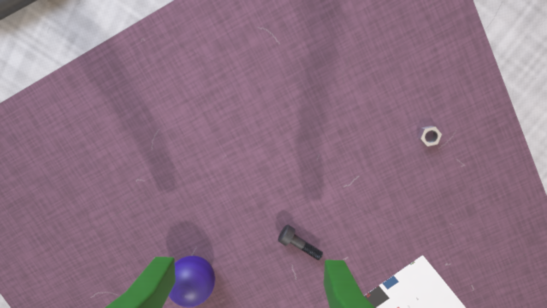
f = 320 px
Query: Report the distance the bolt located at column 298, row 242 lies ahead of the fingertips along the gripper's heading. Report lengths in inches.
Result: 1in
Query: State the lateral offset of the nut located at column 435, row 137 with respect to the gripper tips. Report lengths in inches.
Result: right 4in
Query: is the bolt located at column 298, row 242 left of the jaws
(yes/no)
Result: no
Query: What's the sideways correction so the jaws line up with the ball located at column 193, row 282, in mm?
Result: left 32mm
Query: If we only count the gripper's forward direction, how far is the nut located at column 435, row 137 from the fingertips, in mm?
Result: 31mm
